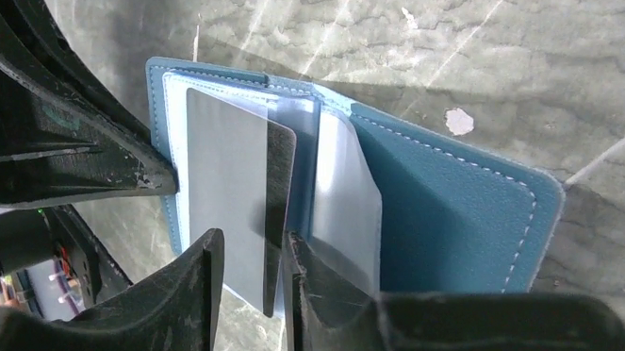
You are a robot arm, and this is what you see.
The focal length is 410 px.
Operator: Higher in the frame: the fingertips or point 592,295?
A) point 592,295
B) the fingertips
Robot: B) the fingertips
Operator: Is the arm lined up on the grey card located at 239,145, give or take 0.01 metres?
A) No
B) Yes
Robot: A) No
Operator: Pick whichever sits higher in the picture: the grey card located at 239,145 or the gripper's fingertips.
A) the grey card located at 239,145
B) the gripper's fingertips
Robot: A) the grey card located at 239,145
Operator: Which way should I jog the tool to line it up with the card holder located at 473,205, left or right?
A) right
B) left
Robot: A) right
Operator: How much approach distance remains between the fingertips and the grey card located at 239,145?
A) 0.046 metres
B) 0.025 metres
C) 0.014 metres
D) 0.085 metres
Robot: B) 0.025 metres
